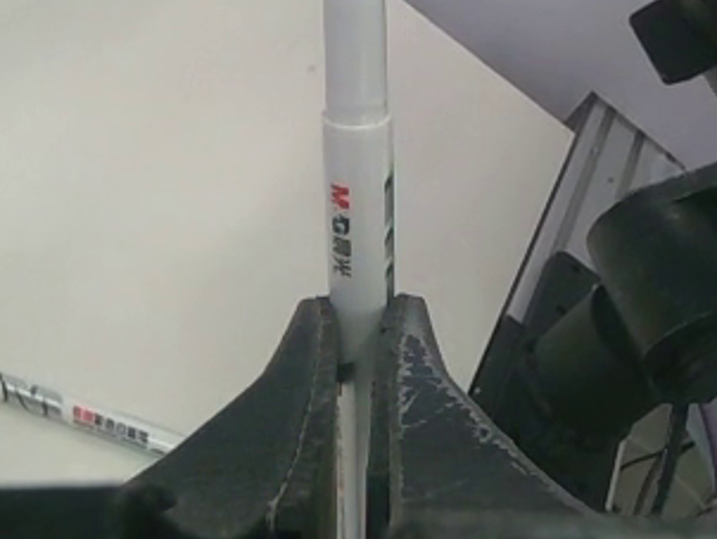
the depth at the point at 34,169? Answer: Around 41.6 cm.
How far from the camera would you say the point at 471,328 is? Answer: Around 49.9 cm.
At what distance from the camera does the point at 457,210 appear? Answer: Around 55.0 cm.
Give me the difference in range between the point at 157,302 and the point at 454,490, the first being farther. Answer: Around 33.1 cm.
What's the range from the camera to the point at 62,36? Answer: Around 47.2 cm.
